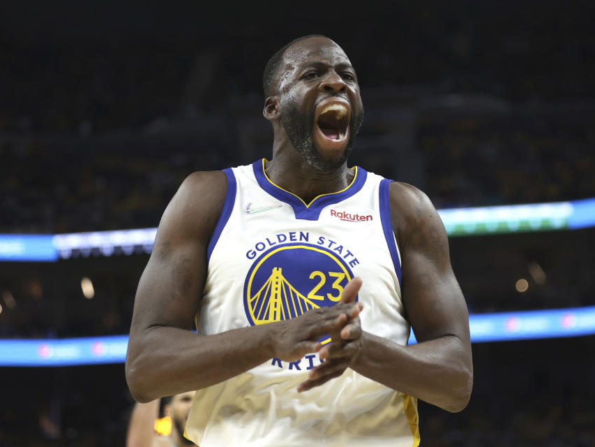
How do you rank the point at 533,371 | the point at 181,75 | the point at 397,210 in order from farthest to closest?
the point at 181,75
the point at 533,371
the point at 397,210

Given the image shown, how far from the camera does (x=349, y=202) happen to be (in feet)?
8.08

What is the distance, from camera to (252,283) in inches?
87.7

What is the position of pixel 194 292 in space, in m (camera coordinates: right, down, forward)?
(-0.30, 0.20, 2.27)

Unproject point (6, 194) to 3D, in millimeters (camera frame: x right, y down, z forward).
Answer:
(-7163, -713, 18878)

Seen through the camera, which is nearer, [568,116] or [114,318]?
[114,318]

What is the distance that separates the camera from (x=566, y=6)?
23.9 meters

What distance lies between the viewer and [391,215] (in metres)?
2.45

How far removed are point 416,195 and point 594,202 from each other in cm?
1476

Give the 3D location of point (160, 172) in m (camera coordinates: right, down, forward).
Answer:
(-3.71, -1.39, 20.75)

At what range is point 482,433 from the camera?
54.5ft

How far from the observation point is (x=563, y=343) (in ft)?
65.5

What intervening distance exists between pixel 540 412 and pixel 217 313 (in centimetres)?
1768

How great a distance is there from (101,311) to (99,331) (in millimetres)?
2743

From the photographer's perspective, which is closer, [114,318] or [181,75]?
[114,318]

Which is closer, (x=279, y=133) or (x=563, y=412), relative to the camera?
(x=279, y=133)

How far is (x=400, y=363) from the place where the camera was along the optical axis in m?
2.01

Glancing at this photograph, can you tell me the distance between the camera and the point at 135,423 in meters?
4.41

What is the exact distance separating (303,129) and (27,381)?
18781 millimetres

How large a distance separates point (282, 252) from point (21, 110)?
21746 millimetres

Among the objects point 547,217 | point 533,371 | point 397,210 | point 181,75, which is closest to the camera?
point 397,210

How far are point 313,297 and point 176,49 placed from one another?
23390 mm

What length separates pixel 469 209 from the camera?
1598 centimetres
